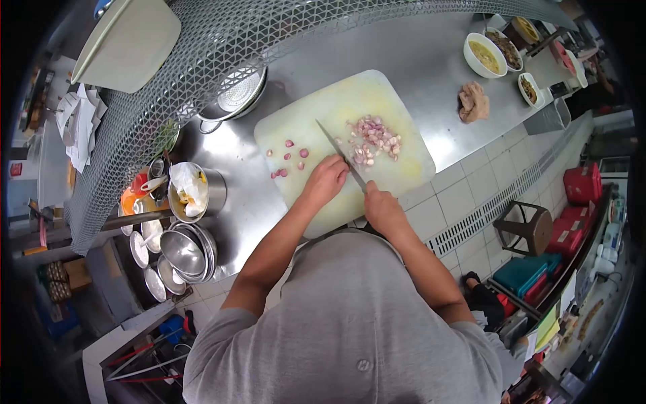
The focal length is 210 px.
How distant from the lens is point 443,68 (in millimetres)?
503

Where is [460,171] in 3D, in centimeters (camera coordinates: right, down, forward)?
(97.4, -20.7, 128.6)

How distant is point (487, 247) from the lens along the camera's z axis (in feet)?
4.225

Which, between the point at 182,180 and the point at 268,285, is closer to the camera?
the point at 268,285

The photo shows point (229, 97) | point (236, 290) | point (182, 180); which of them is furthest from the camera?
point (229, 97)

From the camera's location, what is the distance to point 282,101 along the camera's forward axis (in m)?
0.540

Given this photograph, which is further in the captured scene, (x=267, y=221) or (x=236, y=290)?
(x=267, y=221)

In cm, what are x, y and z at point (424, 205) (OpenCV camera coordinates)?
(67.4, 4.0, 132.4)

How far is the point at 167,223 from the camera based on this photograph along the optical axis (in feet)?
1.830

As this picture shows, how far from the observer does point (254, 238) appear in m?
0.554

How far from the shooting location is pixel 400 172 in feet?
1.587

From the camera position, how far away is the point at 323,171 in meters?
0.422

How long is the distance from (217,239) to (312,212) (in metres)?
0.345

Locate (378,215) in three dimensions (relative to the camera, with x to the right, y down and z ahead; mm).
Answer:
(99, 31, 394)

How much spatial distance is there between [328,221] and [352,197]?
0.265 ft

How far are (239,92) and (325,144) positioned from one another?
0.969 feet

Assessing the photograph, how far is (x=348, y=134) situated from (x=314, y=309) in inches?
15.78

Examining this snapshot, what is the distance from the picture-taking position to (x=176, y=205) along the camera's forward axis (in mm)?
485

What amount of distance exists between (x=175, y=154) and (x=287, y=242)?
1.626 feet

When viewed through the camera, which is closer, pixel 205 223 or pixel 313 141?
pixel 313 141

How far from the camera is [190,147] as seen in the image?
21.76 inches

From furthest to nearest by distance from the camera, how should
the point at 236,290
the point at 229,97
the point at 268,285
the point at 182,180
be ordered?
the point at 229,97 > the point at 182,180 > the point at 268,285 > the point at 236,290

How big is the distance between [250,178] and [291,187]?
0.131 m
